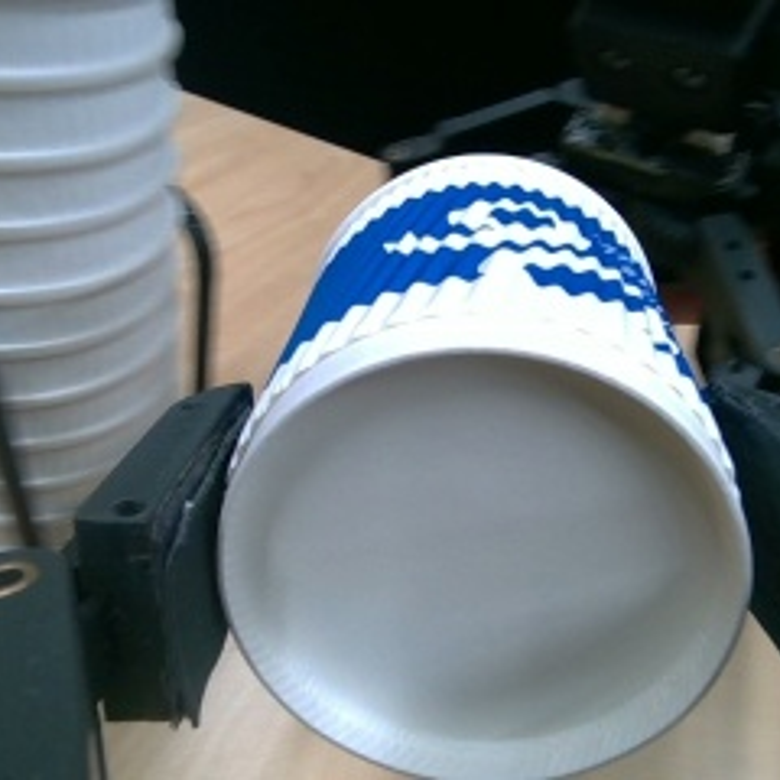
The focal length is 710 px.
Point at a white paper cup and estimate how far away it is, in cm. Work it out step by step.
Position in the image: (485, 560)
Opposite edges: (223, 589), (695, 387)
Size in pixels = sqrt((695 - 223)**2 + (589 - 387)**2) = 513 px
True size ~ 5.5 cm
Depth = focal length * true size / size in pixels = 710 * 5.5 / 513 = 7.6 cm
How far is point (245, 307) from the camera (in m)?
0.383
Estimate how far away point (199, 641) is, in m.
0.077
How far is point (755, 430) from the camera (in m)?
0.085
